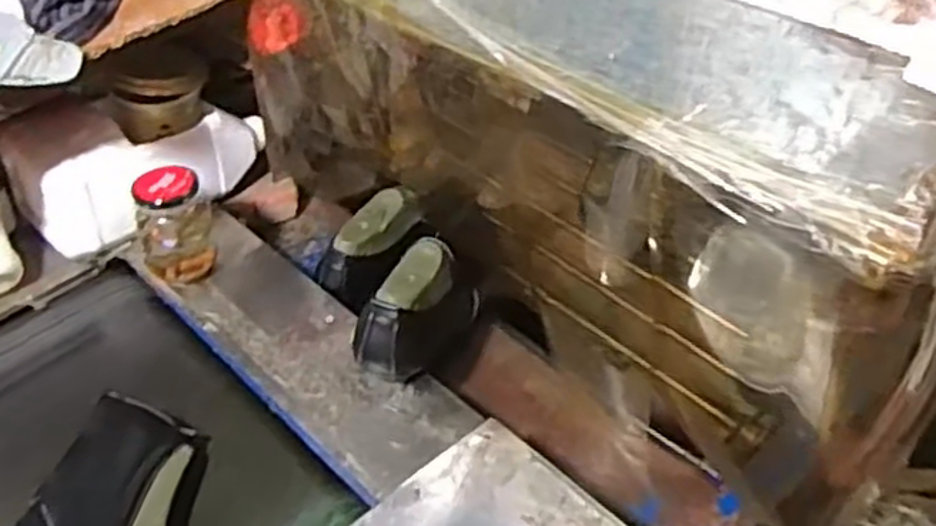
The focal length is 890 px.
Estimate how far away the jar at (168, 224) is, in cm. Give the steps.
Edge pixels: (168, 165), (185, 284)
Actual size: about 13.3 cm
Apparent size = sqrt((185 - 168)^2 + (284 - 165)^2) = 120 px
Depth = focal length * actual size / apparent size = 890 * 13.3 / 120 = 98.6 cm
